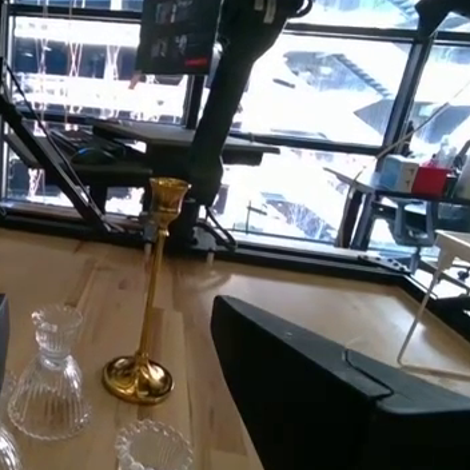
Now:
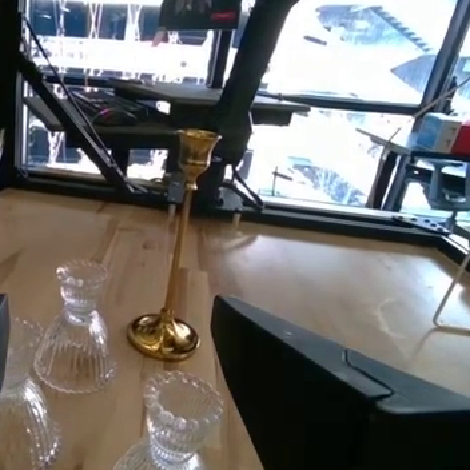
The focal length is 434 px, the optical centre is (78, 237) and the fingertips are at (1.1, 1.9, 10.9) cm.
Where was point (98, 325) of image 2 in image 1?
[72, 369]
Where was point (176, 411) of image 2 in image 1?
[147, 463]
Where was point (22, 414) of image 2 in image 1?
out of view
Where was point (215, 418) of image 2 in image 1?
[185, 469]
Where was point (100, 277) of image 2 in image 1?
[75, 322]
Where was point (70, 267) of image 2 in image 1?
[44, 312]
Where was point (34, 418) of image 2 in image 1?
[6, 468]
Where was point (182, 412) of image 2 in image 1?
[152, 463]
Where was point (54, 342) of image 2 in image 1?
[28, 387]
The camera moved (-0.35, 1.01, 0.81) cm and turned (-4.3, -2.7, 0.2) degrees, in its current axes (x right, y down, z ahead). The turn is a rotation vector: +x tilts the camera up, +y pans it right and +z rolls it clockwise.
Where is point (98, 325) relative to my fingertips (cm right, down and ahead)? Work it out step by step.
Same point in image 1: (72, 369)
Lens distortion: small
Corrected for the turn = (72, 369) rotated by (4.3, 2.7, -0.2) degrees = (93, 334)
Parallax in y = 334 - 325 = 9 px, too small to triangulate
Estimated depth ≈ 34.8 cm
Right of the camera = (x - centre x) * depth / focal length = (98 - 78) * 34.8 / 434 = 1.6 cm
Down from the camera = (y - centre y) * depth / focal length = (325 - 237) * 34.8 / 434 = 7.1 cm
Offset = (right, down, depth) - fingertips = (1.6, 7.1, 34.8) - (1.1, 1.9, 10.9) = (0.5, 5.2, 23.9) cm
Between the fingers? no
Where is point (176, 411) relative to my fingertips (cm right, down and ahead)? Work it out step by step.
Same point in image 1: (147, 463)
Lens distortion: small, but there's too little parallax to triangulate reliably
Estimated depth ≈ 20.4 cm
Right of the camera = (x - centre x) * depth / focal length = (176 - 78) * 20.4 / 434 = 4.6 cm
Down from the camera = (y - centre y) * depth / focal length = (411 - 237) * 20.4 / 434 = 8.2 cm
Offset = (right, down, depth) - fingertips = (4.6, 8.2, 20.4) - (1.1, 1.9, 10.9) = (3.5, 6.3, 9.5) cm
Between the fingers? no
